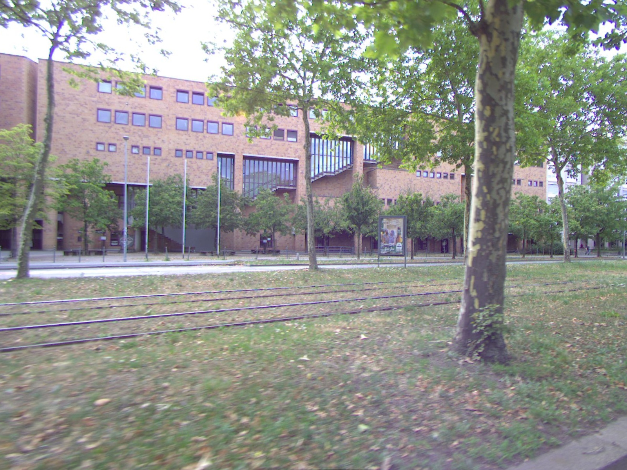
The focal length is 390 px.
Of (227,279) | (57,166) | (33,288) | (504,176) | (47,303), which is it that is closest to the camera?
(504,176)

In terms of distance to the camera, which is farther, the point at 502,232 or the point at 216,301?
the point at 216,301

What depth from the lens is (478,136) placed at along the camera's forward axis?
3.84 m

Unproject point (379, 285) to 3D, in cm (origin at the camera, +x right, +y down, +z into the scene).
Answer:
(202, 147, 1157)

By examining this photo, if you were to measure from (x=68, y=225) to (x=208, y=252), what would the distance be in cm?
2272

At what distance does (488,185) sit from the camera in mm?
3856

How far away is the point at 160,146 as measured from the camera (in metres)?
48.0

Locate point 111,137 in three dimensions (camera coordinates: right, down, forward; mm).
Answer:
(-23420, -10922, 46615)

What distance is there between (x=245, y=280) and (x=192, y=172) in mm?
39238

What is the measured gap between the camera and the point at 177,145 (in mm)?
48475

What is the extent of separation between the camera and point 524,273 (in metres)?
15.9

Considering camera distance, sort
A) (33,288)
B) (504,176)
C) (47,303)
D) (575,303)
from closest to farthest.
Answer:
(504,176), (575,303), (47,303), (33,288)

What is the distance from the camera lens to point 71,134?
149 ft

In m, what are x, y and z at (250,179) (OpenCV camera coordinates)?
(-8.27, -7.11, 52.20)

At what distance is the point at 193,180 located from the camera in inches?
1928

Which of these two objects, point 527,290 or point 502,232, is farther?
point 527,290

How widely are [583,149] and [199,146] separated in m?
40.7

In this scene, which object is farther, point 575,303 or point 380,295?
point 380,295

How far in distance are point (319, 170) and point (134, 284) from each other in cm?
4506

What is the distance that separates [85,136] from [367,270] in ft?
140

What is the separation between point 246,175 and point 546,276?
44695mm

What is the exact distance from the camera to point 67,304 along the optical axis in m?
8.45

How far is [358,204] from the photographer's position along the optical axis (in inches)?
1261
